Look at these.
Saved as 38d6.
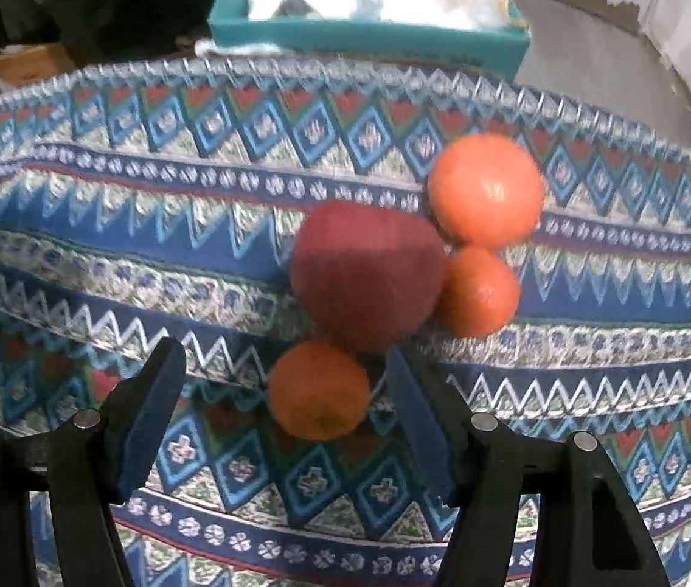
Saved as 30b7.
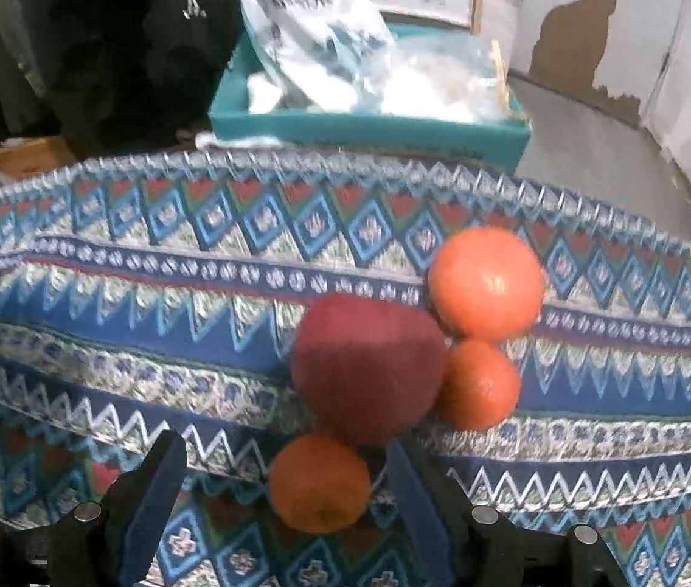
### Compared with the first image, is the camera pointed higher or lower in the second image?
higher

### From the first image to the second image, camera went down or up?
up

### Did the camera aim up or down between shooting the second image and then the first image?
down

